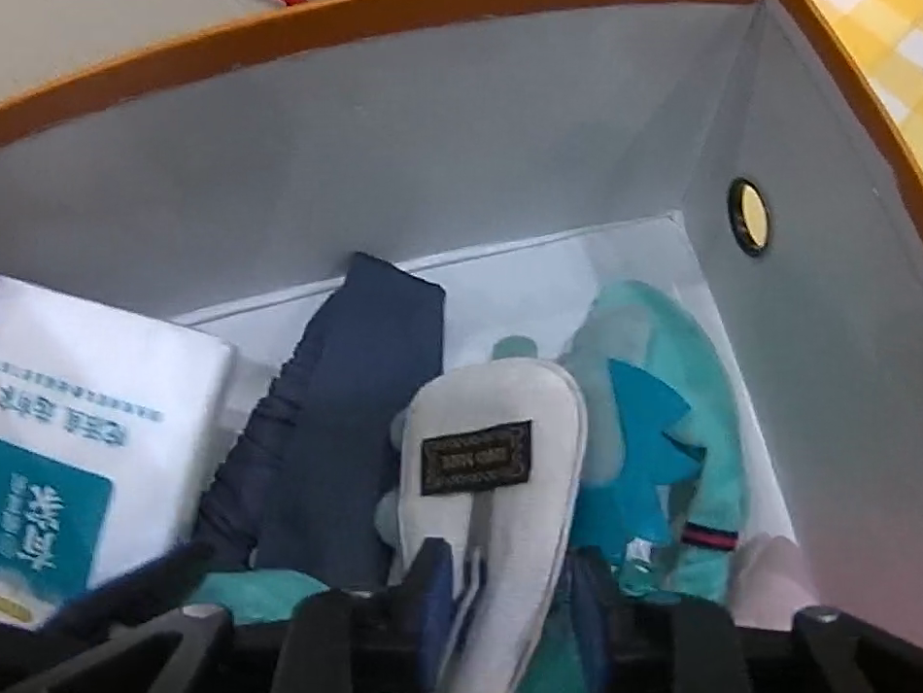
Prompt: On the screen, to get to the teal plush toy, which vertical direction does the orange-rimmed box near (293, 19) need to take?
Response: down

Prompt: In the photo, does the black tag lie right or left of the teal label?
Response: right

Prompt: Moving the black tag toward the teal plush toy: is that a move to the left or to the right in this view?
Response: right

